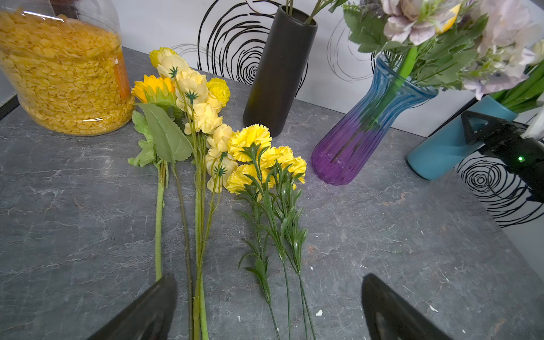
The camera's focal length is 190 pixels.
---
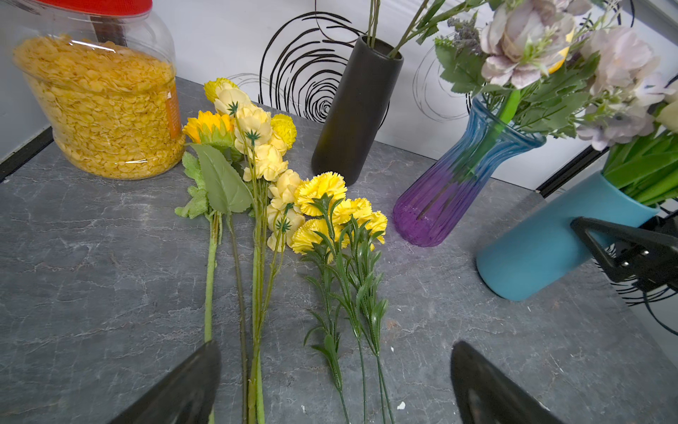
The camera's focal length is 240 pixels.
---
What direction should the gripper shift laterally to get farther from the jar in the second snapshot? right
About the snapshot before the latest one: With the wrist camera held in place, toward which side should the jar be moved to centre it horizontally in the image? right
